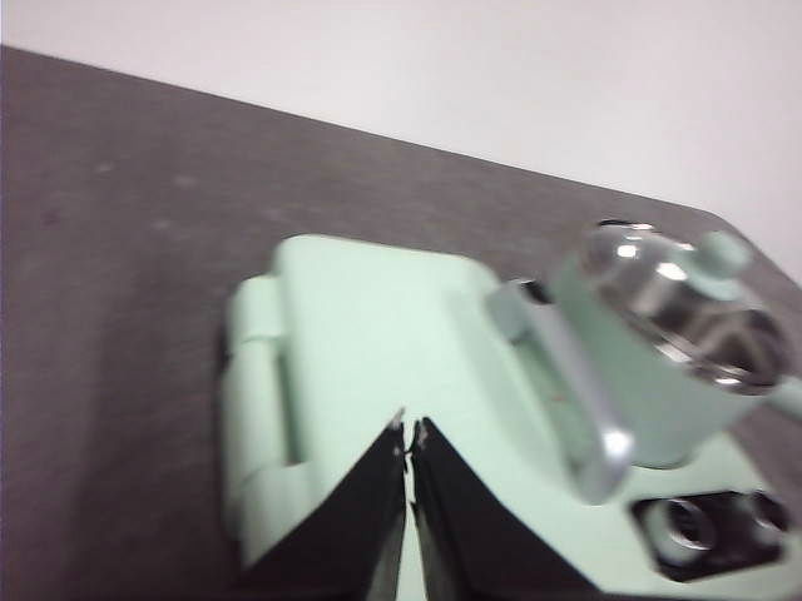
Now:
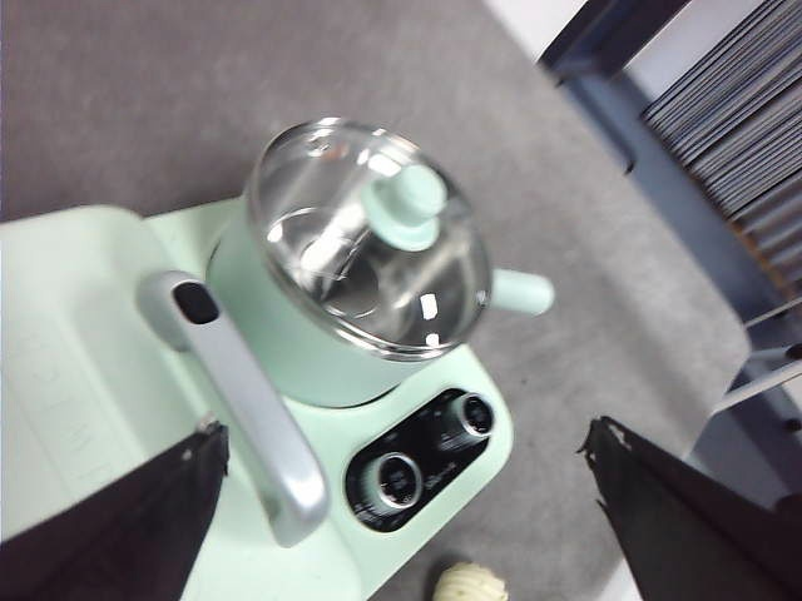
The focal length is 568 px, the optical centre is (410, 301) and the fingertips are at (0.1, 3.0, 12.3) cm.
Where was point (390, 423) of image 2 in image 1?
[678, 493]
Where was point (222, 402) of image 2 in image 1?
[548, 373]
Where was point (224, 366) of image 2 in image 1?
[556, 337]
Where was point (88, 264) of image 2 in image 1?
[454, 283]
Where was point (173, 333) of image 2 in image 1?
[513, 322]
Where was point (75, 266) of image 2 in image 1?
[446, 280]
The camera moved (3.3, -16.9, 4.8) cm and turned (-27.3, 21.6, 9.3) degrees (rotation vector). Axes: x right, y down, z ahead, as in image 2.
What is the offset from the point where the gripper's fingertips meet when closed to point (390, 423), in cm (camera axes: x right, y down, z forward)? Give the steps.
Same point in image 1: (678, 493)
Lens distortion: small
With the camera's turn undone = (678, 493) rotated by (27.3, -21.6, -9.3) degrees = (443, 184)
Shift in y = 184 − 423 = -239 px
Pixels from centre = 184 − 301 = -117 px
Depth = (focal length × move down − pixels from centre × move ahead) / shift = (568 × (-16.9) − (-117) × 4.8) / (-239) = (-9599.2 − (-561.6)) / (-239) = -9037.6 / (-239) = 37.8 cm
Right of the camera = (x − centre x) × depth / focal length = (390 − 410) × 37.8 / 568 = -1.3 cm
Down from the camera = (y − centre y) × depth / focal length = (423 − 301) × 37.8 / 568 = 8.1 cm
From the fingertips = (right, down, depth) − fingertips = (-1.3, 8.1, 37.8) − (0.1, 3.0, 12.3) = (-1.4, 5.1, 25.5) cm
If I closed now, would that point be between the fingertips? no
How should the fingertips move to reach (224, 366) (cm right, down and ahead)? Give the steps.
Same point in image 1: (556, 337)
Lens distortion: small
With the camera's turn undone = (556, 337) rotated by (27.3, -21.6, -9.3) degrees = (319, 44)
Shift in y = 44 − 366 = -322 px
Pixels from centre = 44 − 301 = -257 px
Depth = (focal length × move down − pixels from centre × move ahead) / shift = (568 × (-16.9) − (-257) × 4.8) / (-322) = (-9599.2 − (-1233.6)) / (-322) = -8365.6 / (-322) = 26.0 cm
Right of the camera = (x − centre x) × depth / focal length = (224 − 410) × 26.0 / 568 = -8.5 cm
Down from the camera = (y − centre y) × depth / focal length = (366 − 301) × 26.0 / 568 = 3.0 cm
From the fingertips = (right, down, depth) − fingertips = (-8.5, 3.0, 26.0) − (0.1, 3.0, 12.3) = (-8.6, 0.0, 13.7) cm
If I closed now, would that point be between the fingertips? no
